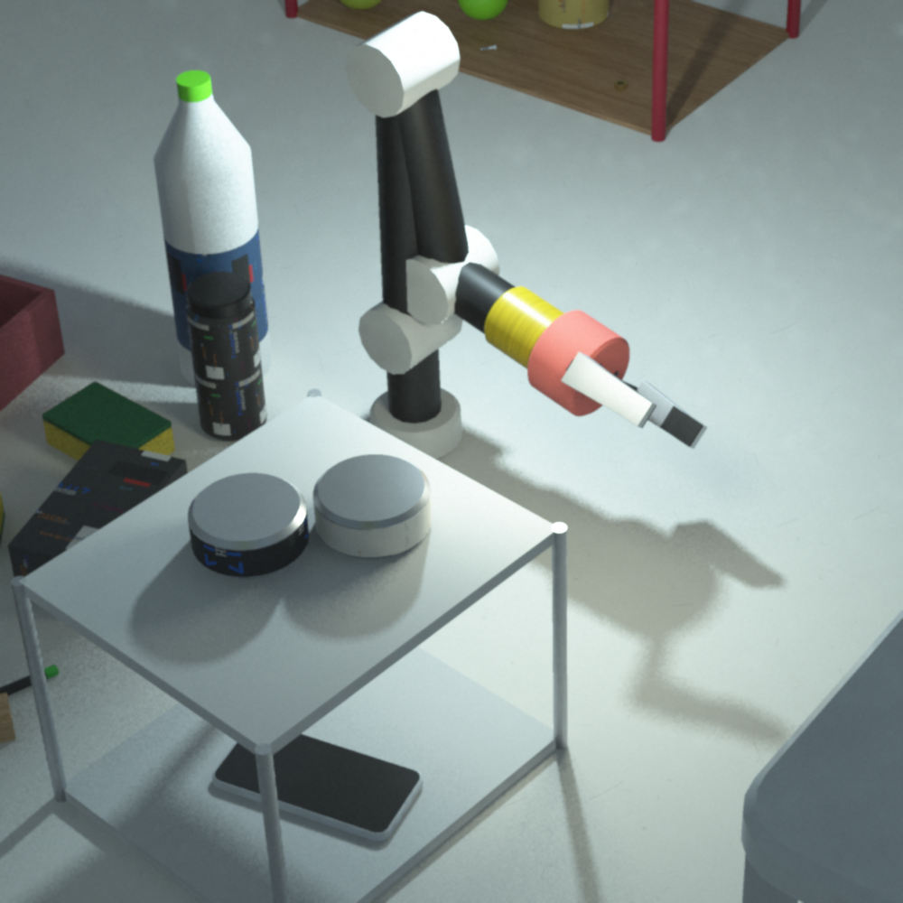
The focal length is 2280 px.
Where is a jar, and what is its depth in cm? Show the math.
Location: (226, 356)
Edge pixels: (192, 360), (259, 353)
Size in the image = √((259 − 192)² + (360 − 353)²) = 67 px
Actual size ≈ 6.0 cm
Depth = focal length × actual size / size in the image = 2280 × 6.0 / 67 = 204.2 cm
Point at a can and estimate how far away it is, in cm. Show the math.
Location: (248, 525)
Edge pixels: (190, 531), (307, 519)
Size in the image = √((307 − 190)² + (531 − 519)²) = 118 px
Actual size ≈ 8.3 cm
Depth = focal length × actual size / size in the image = 2280 × 8.3 / 118 = 160.4 cm
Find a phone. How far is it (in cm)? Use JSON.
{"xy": [328, 785], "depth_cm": 173.3}
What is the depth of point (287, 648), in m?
1.558
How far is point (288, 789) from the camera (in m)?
1.730
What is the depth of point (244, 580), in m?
1.616
